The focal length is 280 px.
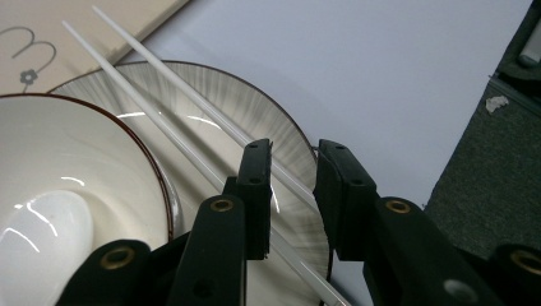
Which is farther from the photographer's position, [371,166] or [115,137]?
[371,166]

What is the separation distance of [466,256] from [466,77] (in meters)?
0.20

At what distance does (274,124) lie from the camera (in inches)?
6.12

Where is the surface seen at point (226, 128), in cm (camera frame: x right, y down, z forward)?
(-2.6, -1.5, 16.9)

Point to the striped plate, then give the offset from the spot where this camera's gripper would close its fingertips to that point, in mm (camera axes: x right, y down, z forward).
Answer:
(268, 128), offset (-10, -21, 46)

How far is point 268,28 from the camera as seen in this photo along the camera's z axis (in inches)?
8.47

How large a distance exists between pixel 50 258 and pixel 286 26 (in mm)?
207

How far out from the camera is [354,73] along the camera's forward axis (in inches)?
8.09

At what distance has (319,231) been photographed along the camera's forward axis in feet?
0.44

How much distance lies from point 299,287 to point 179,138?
4.25 inches

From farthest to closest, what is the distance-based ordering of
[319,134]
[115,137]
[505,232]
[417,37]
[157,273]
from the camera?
[505,232] → [417,37] → [319,134] → [115,137] → [157,273]

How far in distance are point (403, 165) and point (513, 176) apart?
99.6cm

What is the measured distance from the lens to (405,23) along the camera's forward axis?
225 millimetres

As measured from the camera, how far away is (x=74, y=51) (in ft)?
0.64

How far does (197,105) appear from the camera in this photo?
0.557 ft

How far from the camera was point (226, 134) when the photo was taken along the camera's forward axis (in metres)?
0.17

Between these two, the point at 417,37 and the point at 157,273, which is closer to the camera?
the point at 157,273

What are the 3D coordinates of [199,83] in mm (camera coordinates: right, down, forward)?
(-42, -41, 165)
